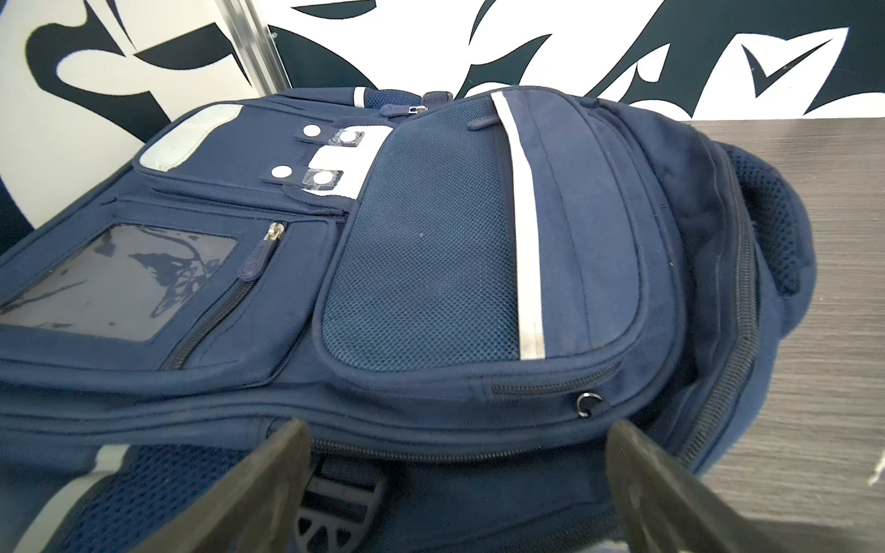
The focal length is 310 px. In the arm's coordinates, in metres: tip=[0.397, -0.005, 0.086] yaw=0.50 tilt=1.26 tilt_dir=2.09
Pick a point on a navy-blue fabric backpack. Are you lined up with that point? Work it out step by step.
Navy-blue fabric backpack: pixel (459, 281)
Going straight down, the gripper lands at: (454, 479)
Gap right in the picture ~ 0.005 m
Gap up in the picture ~ 0.071 m
Picture right, in the arm's axes = (cos(yaw), sin(yaw)) = (cos(0.50), sin(0.50)) = (0.878, 0.479)
Picture up, in the arm's axes = (-sin(yaw), cos(yaw)) = (-0.479, 0.878)
Move = gap right * picture right + gap up * picture up = 0.005 * (0.878, 0.479) + 0.071 * (-0.479, 0.878) = (-0.030, 0.065) m
Target = tip + move = (0.397, -0.005) + (-0.030, 0.065) = (0.367, 0.060) m
Length of the move = sqrt((-0.030)**2 + 0.065**2) = 0.072 m
Lined up (within 0.02 m)? 0.072 >= 0.02, so no
